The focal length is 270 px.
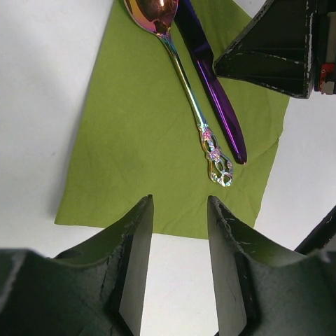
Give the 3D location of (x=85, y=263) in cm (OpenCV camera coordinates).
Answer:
(-1.9, 2.2, 6.4)

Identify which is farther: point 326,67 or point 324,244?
point 324,244

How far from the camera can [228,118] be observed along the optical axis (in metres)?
0.238

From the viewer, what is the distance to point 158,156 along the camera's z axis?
0.701ft

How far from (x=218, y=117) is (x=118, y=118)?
9.0 centimetres

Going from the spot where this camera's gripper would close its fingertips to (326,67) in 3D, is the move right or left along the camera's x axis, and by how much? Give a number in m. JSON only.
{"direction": "right", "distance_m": 0.088}

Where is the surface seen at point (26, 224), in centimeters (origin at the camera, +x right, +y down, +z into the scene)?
(-8.8, 3.6, 17.5)

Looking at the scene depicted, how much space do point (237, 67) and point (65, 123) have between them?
0.425 ft

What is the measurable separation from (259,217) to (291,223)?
0.208 feet

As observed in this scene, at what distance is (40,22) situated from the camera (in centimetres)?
16.1

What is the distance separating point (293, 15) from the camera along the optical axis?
15.5 centimetres

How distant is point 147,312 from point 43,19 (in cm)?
23.0

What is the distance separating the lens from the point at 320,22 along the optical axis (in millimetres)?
144

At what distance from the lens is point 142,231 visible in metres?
0.111

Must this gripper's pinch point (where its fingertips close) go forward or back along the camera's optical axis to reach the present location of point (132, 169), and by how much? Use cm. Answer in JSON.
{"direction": "forward", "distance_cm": 5.5}

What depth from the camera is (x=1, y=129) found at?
0.160 metres

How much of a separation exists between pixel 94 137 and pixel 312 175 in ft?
0.902

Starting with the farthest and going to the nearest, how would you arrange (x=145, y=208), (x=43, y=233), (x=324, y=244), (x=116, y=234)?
(x=324, y=244) > (x=43, y=233) > (x=145, y=208) > (x=116, y=234)

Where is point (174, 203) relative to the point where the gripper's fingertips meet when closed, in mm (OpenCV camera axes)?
(0, 11, 79)

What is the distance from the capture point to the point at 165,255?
234 mm

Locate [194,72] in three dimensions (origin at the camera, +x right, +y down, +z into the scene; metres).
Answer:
(0.021, -0.076, 0.218)

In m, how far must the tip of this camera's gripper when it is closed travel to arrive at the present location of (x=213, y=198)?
0.020

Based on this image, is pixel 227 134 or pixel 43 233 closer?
pixel 43 233

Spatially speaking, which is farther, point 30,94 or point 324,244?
point 324,244

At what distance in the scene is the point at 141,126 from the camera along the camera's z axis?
0.203m

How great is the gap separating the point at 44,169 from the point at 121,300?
125 mm

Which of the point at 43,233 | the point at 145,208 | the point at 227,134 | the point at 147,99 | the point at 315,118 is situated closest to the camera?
the point at 145,208
